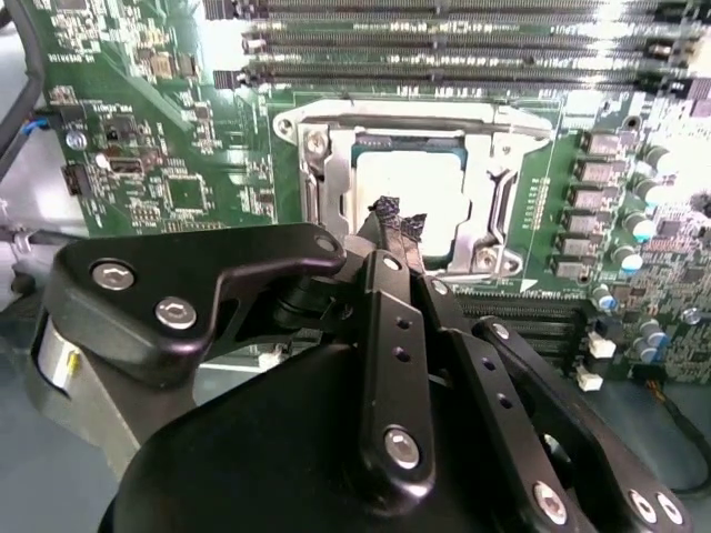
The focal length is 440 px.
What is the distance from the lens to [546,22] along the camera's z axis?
0.140 meters

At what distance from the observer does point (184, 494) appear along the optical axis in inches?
2.04

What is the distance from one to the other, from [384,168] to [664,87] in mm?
93

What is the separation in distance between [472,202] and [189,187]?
11.6cm

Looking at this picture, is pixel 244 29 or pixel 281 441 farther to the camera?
pixel 244 29

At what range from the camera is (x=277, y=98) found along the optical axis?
16.3cm

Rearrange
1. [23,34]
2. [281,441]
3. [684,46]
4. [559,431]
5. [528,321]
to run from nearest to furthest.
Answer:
1. [281,441]
2. [559,431]
3. [684,46]
4. [23,34]
5. [528,321]

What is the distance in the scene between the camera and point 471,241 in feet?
0.586

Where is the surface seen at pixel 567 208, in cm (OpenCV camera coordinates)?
(8.4, -2.2, 17.3)

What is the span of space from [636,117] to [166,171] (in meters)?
0.180

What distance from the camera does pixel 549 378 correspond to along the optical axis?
0.106 meters

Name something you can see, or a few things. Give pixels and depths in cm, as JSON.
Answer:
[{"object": "cpu cover", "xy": [334, 121], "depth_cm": 16.2}]

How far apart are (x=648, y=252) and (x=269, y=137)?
0.160 meters

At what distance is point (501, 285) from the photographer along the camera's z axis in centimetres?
19.4

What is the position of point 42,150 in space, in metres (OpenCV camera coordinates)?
(-0.141, -0.052, 0.198)

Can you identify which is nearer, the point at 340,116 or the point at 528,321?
the point at 340,116

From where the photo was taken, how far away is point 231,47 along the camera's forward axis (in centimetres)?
15.5

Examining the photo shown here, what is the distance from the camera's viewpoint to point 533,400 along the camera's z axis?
0.336 feet
